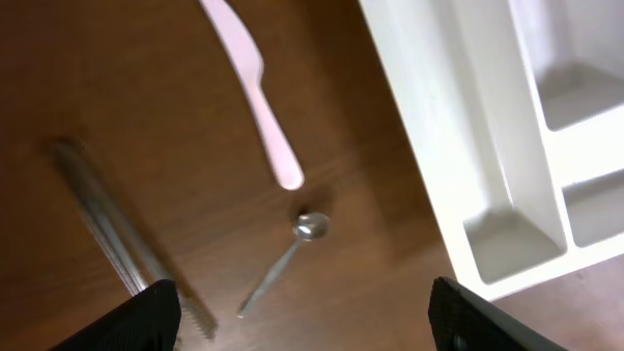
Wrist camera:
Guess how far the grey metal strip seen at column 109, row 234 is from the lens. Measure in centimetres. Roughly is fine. Approx. 31 cm.
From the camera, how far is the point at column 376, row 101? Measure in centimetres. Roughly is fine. Approx. 28 cm.
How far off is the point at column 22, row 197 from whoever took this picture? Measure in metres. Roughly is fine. Approx. 0.30 m.
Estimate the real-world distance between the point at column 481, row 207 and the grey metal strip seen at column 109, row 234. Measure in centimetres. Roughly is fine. Approx. 34 cm.
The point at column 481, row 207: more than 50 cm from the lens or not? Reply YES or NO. NO.
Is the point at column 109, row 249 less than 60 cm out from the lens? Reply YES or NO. YES.
